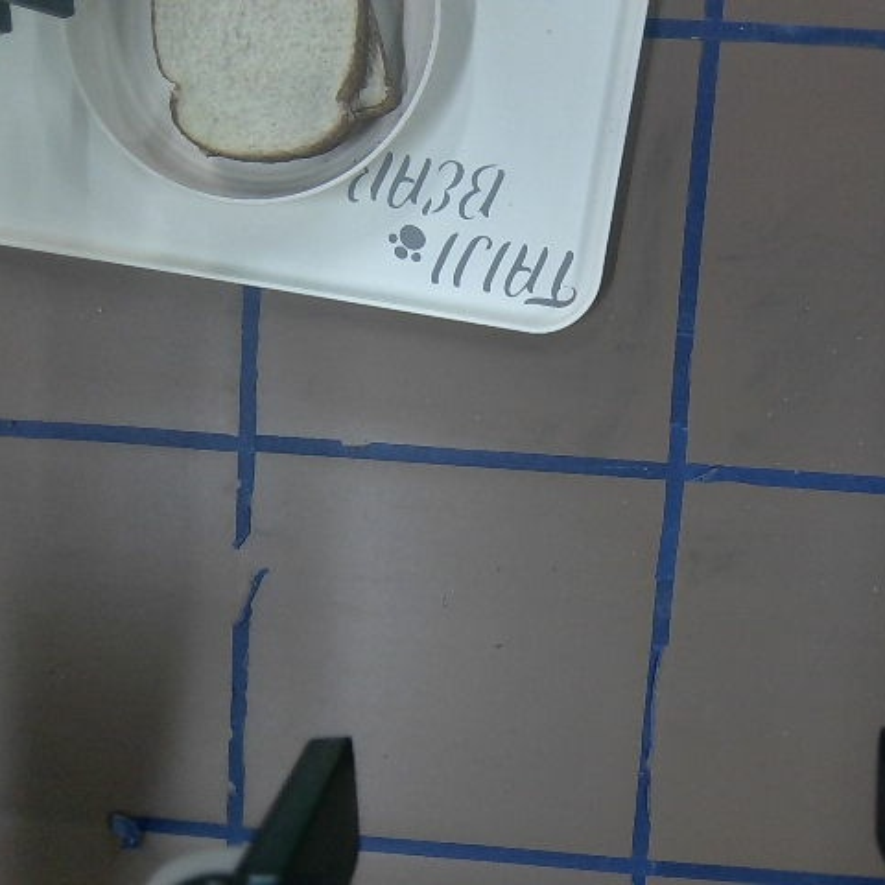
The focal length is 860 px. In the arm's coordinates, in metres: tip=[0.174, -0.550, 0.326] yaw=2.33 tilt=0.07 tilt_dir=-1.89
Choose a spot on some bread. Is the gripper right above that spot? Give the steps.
Bread: at (275, 78)
Spot straight below the gripper: (591, 517)
Offset right in the image ≈ -0.160 m
Offset up in the image ≈ 0.238 m
Image right, in the arm's axes = (cos(yaw), sin(yaw)) = (cos(2.33), sin(2.33)) = (-0.688, 0.725)
Image up, in the arm's axes = (-sin(yaw), cos(yaw)) = (-0.725, -0.688)
Move = offset right × image right + offset up × image up = -0.160 × (-0.688, 0.725) + 0.238 × (-0.725, -0.688) = (-0.062, -0.280) m
Target = tip + move = (0.174, -0.550) + (-0.062, -0.280) = (0.112, -0.830) m
Length of the move = √((-0.062)² + (-0.280)²) = 0.287 m
Lined up (within 0.02 m)? 0.287 ≥ 0.02, so no
